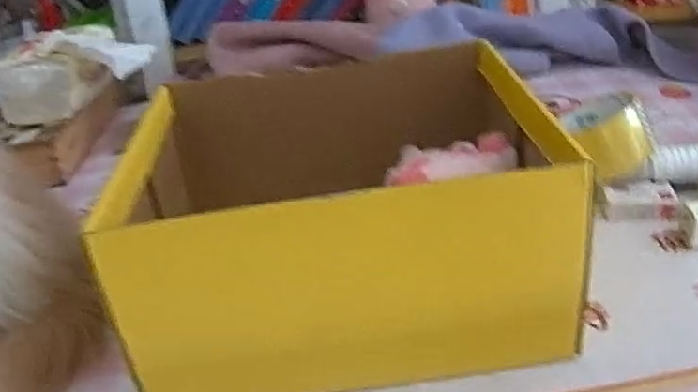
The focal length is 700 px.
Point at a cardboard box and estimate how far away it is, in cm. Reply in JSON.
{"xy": [327, 280], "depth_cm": 32.8}
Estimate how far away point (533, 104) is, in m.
0.373
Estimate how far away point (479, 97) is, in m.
0.494
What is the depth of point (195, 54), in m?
0.842
